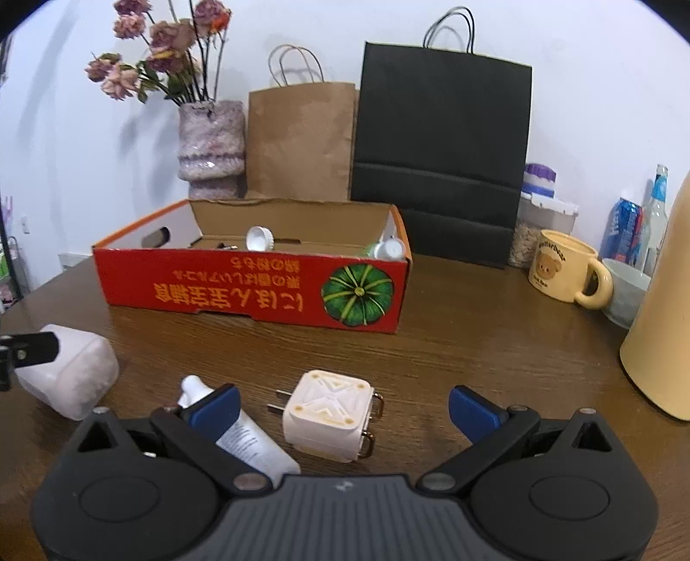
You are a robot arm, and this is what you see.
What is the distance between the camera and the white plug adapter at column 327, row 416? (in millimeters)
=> 137 millimetres, roughly.
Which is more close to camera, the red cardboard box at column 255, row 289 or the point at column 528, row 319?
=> The red cardboard box at column 255, row 289, by the look of it.
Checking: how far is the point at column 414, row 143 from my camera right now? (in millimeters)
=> The depth is 409 millimetres.
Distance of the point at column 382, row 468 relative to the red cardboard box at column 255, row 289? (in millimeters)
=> About 180 millimetres apart.
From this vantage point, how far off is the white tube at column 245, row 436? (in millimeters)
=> Maybe 150 millimetres.
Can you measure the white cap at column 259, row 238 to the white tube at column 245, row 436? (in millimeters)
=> roughly 314 millimetres
